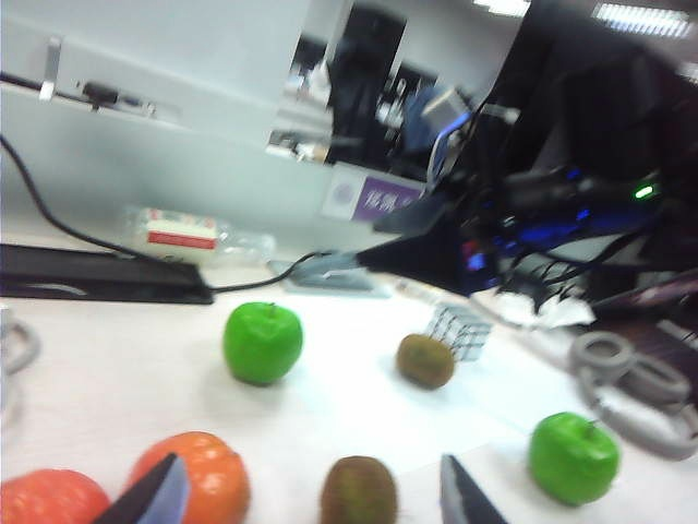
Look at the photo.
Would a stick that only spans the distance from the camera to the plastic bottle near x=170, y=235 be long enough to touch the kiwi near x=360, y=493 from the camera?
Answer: yes
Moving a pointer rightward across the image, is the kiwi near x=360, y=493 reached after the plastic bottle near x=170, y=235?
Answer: yes
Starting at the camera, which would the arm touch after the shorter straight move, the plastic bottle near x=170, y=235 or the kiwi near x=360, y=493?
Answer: the kiwi
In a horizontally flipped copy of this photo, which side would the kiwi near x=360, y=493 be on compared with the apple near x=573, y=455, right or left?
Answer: right
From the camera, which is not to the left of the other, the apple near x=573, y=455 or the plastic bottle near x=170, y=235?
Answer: the apple
